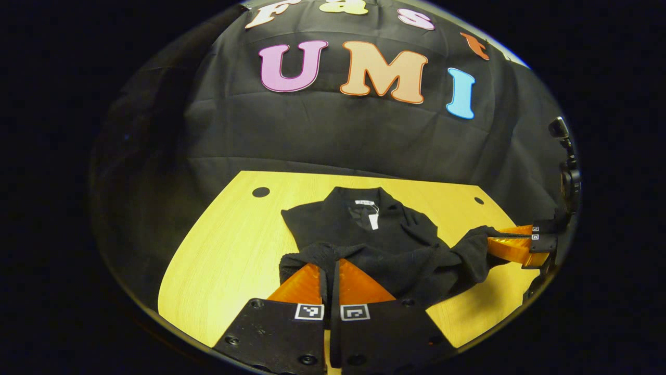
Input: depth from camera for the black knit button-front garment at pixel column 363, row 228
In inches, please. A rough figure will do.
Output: 13
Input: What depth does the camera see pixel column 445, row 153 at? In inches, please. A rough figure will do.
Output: 23
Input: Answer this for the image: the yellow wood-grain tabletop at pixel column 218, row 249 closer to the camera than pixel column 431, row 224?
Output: yep
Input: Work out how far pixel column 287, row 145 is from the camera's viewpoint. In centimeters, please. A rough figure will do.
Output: 61
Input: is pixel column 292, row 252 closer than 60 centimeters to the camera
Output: yep
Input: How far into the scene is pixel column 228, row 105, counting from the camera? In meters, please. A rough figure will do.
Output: 0.50
